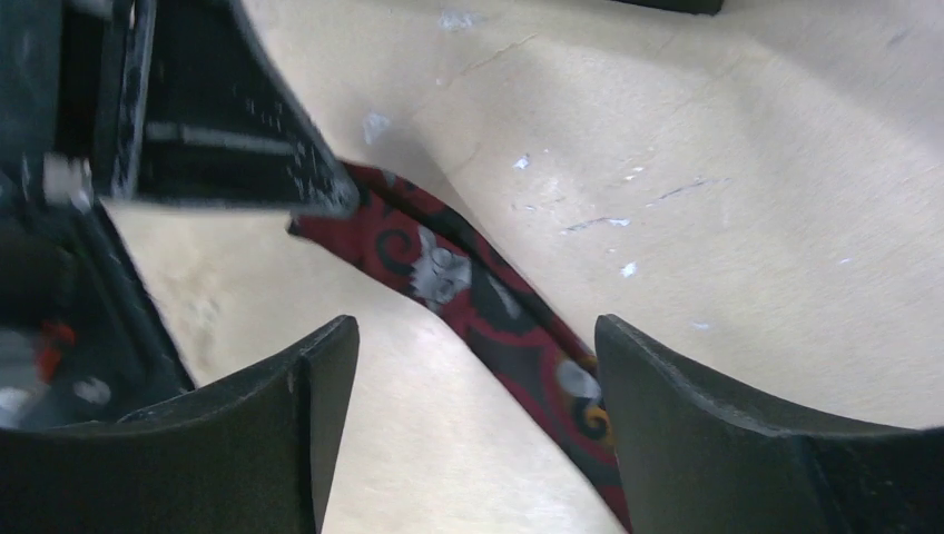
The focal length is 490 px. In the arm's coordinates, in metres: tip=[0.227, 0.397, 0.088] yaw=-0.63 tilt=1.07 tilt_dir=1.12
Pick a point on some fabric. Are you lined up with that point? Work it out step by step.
Fabric: at (404, 239)
Going straight down, the gripper lands at: (526, 330)
Gap right in the image ≈ -0.049 m
Gap up in the image ≈ 0.041 m
Image right, in the arm's axes = (cos(yaw), sin(yaw)) = (cos(-0.63), sin(-0.63)) = (0.808, -0.589)
Image up, in the arm's axes = (-sin(yaw), cos(yaw)) = (0.589, 0.808)
Move = gap right · image right + gap up · image up = -0.049 · (0.808, -0.589) + 0.041 · (0.589, 0.808) = (-0.015, 0.062) m
Target = tip + move = (0.227, 0.397) + (-0.015, 0.062) = (0.212, 0.459) m
Length of the move = √((-0.015)² + 0.062²) = 0.064 m
Lined up (within 0.02 m)? 0.064 ≥ 0.02, so no
